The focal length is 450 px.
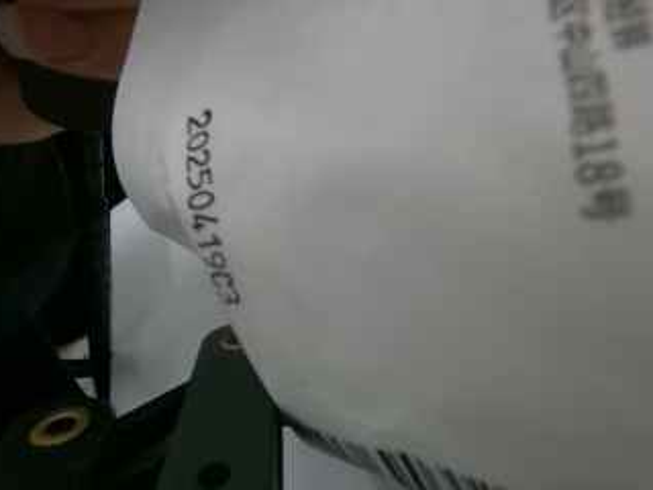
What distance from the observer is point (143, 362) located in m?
0.24

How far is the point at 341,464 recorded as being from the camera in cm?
15.3

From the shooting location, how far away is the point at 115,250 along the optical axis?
348mm

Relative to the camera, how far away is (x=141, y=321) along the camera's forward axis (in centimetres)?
26.6

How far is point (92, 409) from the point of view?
7.4 centimetres

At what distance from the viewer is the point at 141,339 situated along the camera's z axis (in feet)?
0.83

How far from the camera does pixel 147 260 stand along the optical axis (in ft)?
1.02

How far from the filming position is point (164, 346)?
0.24 metres
